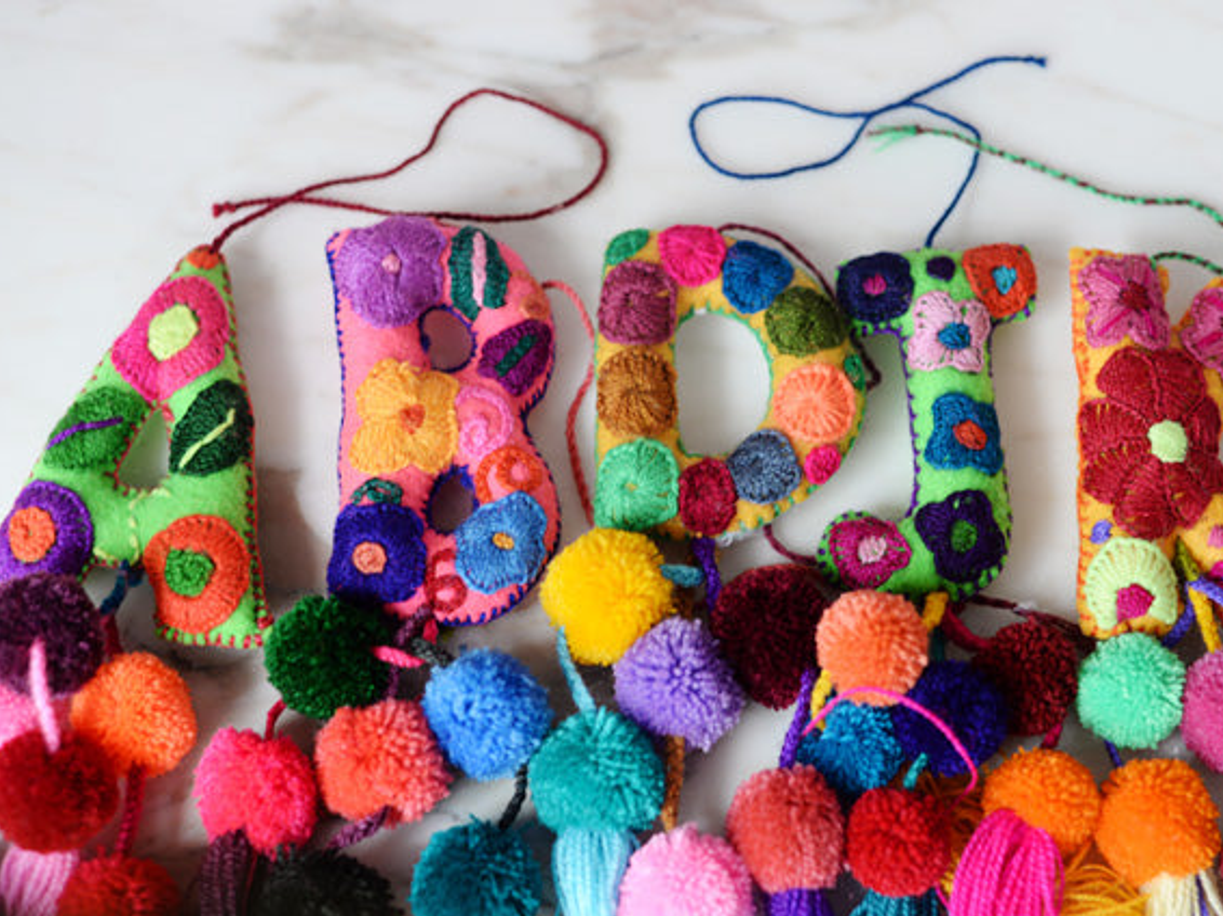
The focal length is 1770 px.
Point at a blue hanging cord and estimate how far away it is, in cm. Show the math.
Pixel: (861, 126)
Endpoints: (696, 143), (1042, 65)
Apparent size = sqrt((1042 - 696)^2 + (143 - 65)^2) = 355 px
True size ≈ 9.4 cm
Depth = focal length * true size / apparent size = 1770 * 9.4 / 355 = 46.9 cm
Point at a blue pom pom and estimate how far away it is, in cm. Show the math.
Pixel: (487, 714)
Endpoints: (454, 662), (521, 765)
Apparent size = sqrt((521 - 454)^2 + (765 - 662)^2) = 123 px
True size ≈ 2.7 cm
Depth = focal length * true size / apparent size = 1770 * 2.7 / 123 = 38.9 cm
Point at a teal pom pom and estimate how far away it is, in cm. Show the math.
Pixel: (597, 774)
Endpoints: (530, 772), (664, 776)
Apparent size = sqrt((664 - 530)^2 + (776 - 772)^2) = 134 px
True size ≈ 2.9 cm
Depth = focal length * true size / apparent size = 1770 * 2.9 / 134 = 38.3 cm
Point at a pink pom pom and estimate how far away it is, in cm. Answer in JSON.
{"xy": [688, 897], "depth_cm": 37.2}
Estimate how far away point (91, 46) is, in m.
0.47
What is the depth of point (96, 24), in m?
0.47
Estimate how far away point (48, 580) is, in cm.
38.7
